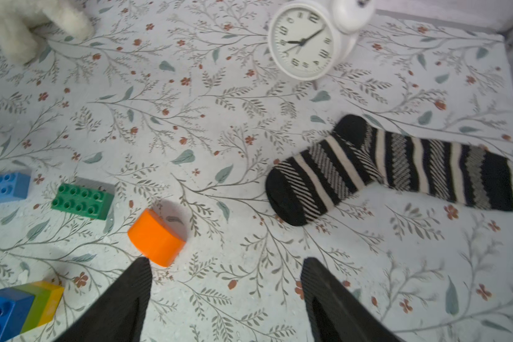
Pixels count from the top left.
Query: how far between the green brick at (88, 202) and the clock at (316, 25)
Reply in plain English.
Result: Best guess: 35.2cm.
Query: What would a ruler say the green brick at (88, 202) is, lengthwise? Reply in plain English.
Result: Around 6.8cm long.
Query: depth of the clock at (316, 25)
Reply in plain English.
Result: That's 26.1cm.
